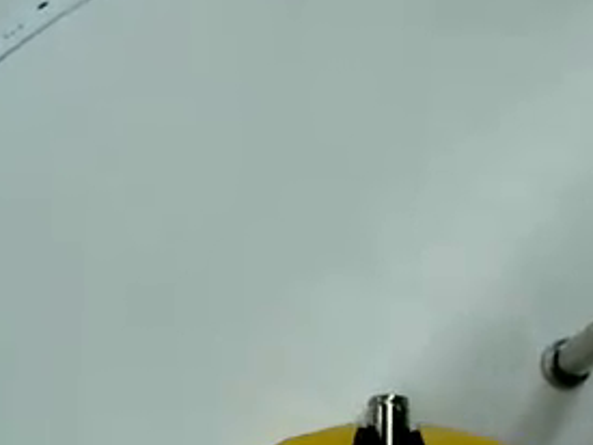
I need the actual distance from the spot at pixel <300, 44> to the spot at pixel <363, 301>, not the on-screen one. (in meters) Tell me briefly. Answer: Straight line: 0.14 meters.
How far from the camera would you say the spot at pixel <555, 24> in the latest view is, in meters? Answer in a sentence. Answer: It's about 0.22 meters away.
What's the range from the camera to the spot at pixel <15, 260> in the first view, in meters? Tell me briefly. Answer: 0.17 meters.
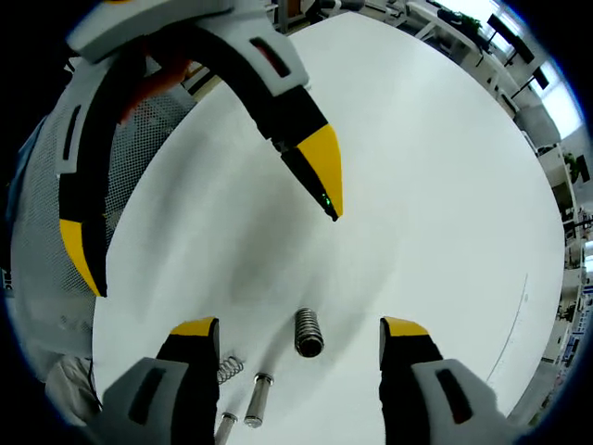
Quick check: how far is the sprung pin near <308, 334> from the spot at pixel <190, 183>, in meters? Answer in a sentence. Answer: They're about 0.16 meters apart.
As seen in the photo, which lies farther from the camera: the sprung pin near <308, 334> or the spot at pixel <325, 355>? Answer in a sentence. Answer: That would be the spot at pixel <325, 355>.
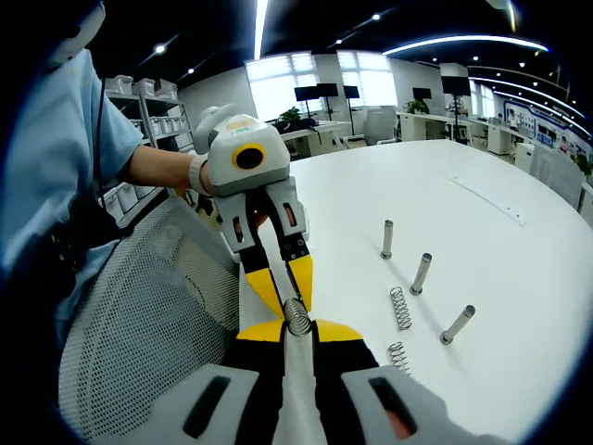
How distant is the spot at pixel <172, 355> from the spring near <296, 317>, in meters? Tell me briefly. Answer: approx 0.18 meters
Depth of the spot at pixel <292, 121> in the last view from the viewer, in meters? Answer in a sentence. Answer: The camera is 2.02 meters from the spot at pixel <292, 121> in the last view.
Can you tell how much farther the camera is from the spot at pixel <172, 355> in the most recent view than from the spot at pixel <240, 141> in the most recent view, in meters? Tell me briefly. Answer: By about 0.02 meters.
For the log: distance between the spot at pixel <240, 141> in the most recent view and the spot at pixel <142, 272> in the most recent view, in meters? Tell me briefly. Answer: Around 0.20 meters, point to point.
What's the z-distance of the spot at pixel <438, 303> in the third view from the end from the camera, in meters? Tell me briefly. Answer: About 0.14 meters.
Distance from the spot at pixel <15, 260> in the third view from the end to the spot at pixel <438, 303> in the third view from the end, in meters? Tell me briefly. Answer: Looks like 0.17 meters.
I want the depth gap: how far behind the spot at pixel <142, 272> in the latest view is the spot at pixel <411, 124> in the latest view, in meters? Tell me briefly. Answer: Roughly 2.74 meters farther from the camera.
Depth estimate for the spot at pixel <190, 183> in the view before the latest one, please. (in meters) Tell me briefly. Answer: Approximately 0.16 meters.
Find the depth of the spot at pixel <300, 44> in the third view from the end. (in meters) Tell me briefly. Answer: Somewhere near 0.22 meters.
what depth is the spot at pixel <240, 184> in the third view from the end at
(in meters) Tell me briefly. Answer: 0.18 meters or so.
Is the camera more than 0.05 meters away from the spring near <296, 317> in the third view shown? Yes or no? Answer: yes
